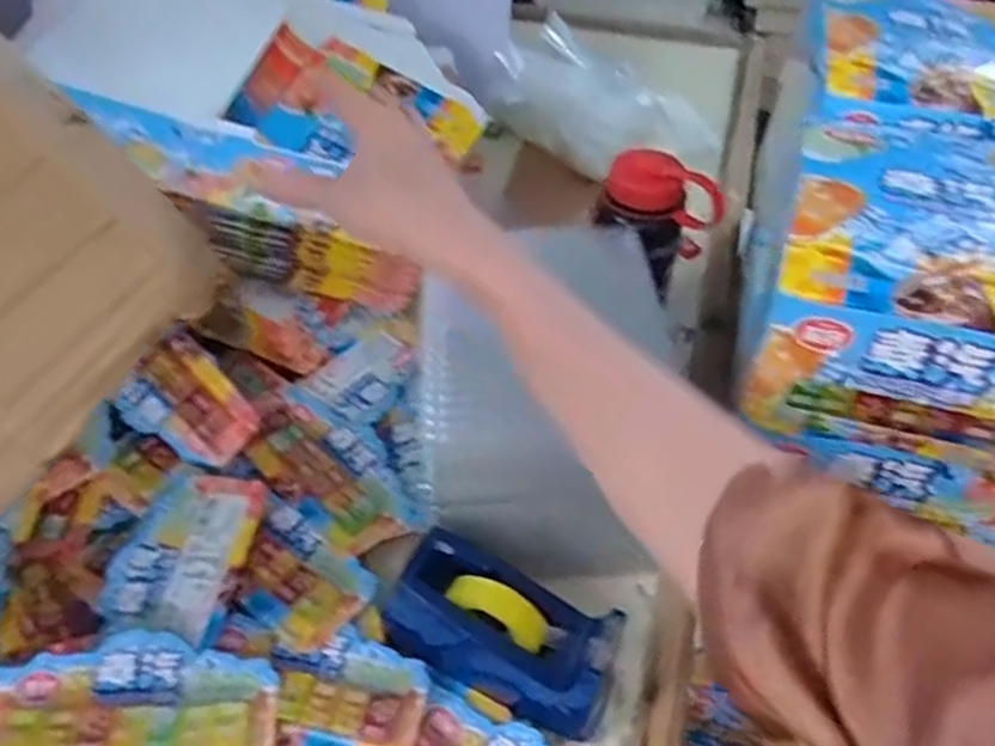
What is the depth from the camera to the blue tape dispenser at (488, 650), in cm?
46.7
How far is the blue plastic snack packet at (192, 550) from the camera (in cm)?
50.9
